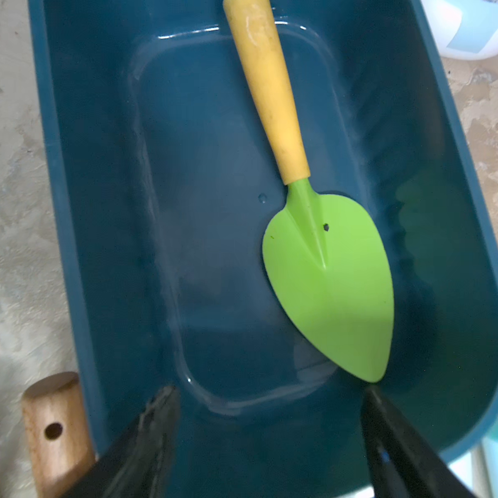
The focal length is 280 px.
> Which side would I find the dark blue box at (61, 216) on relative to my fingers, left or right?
left
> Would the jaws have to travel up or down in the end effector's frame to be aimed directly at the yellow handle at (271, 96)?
up
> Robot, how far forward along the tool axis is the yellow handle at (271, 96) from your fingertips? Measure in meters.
0.100
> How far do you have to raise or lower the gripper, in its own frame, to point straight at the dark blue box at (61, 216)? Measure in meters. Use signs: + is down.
-0.051
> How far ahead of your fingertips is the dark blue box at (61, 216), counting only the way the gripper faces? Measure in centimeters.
3.0
